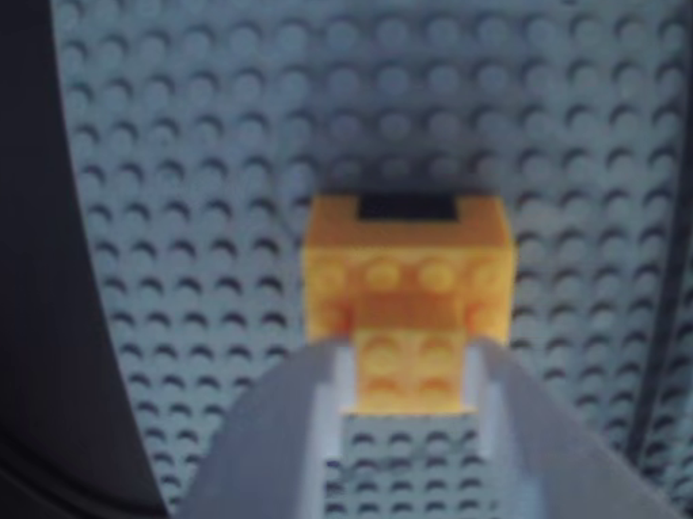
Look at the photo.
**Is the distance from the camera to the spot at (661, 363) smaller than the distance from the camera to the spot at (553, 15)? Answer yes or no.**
No.

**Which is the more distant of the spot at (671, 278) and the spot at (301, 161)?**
spot at (671, 278)

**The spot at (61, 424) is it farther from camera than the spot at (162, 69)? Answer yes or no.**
Yes.

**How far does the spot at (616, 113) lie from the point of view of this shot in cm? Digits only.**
12.9

